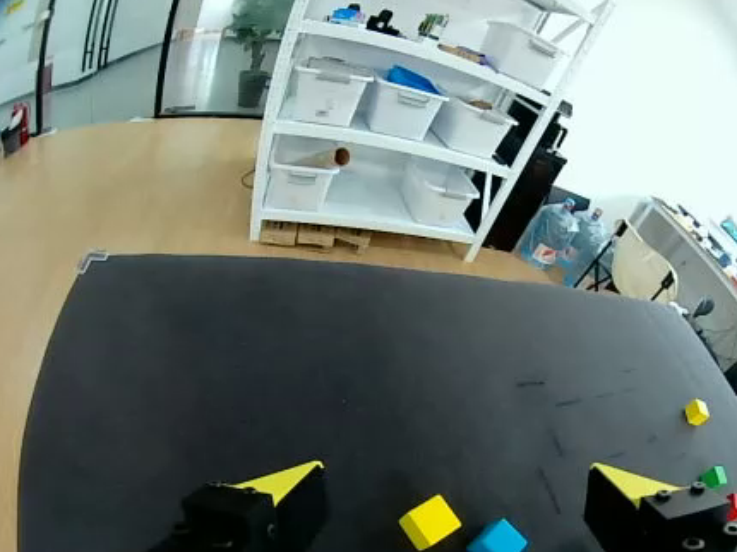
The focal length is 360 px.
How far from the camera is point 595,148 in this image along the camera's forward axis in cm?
193.2

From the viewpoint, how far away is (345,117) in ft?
4.360

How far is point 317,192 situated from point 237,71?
1.986 metres

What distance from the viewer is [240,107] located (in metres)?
2.775

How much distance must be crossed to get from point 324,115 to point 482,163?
28.09 inches

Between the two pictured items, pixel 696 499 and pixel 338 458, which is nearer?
pixel 696 499

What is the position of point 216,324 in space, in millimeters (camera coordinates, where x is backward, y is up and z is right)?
(-334, -41, -152)

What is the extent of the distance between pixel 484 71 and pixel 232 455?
1.457 metres

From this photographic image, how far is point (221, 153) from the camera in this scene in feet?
7.245

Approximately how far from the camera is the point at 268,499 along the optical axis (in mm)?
71

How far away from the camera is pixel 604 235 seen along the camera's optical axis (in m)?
1.793

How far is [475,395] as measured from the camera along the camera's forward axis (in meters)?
0.339

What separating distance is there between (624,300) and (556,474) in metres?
0.485

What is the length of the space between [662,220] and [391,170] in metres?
2.293

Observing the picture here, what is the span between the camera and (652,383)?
421 mm

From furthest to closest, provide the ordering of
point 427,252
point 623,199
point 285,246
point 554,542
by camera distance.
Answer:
point 623,199 → point 427,252 → point 285,246 → point 554,542

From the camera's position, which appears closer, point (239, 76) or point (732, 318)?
point (732, 318)

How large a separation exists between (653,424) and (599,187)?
7.568 ft

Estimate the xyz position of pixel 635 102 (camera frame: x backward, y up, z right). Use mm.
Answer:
(-1697, 1257, 1610)

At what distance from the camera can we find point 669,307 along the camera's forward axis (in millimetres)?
660

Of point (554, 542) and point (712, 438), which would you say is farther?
point (712, 438)

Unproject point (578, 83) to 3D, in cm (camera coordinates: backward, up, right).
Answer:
(-167.5, 122.7, 113.7)

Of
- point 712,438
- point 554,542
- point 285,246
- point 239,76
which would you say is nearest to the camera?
point 554,542
